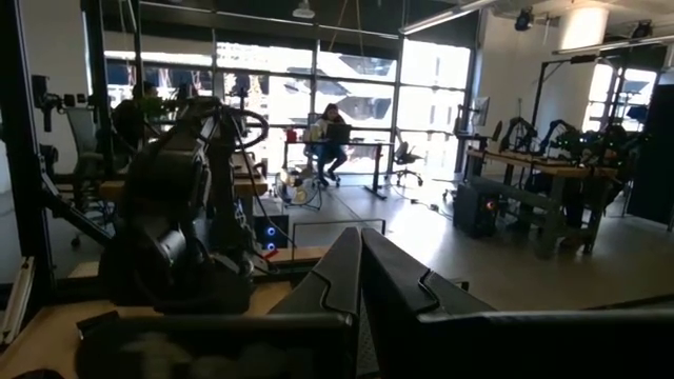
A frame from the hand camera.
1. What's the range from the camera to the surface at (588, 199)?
3.36 meters or so.
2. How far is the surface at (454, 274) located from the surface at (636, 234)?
I'd say 2.89 meters.
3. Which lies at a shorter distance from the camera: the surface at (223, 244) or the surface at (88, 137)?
It's the surface at (223, 244).
